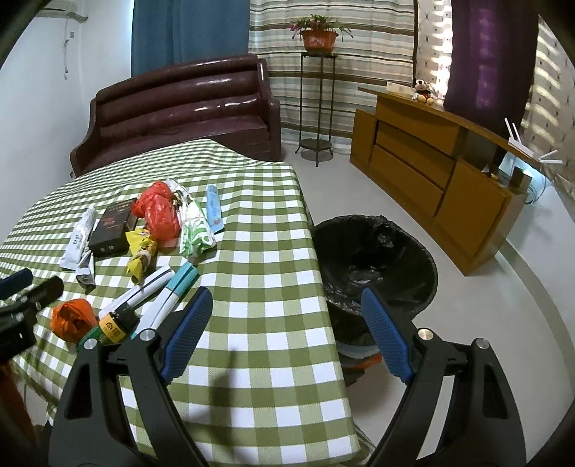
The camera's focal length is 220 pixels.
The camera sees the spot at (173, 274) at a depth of 17.7 cm.
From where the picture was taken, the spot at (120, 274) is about 18.2 cm away.
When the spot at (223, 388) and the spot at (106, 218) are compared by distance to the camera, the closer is the spot at (223, 388).
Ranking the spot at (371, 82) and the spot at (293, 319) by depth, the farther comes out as the spot at (371, 82).
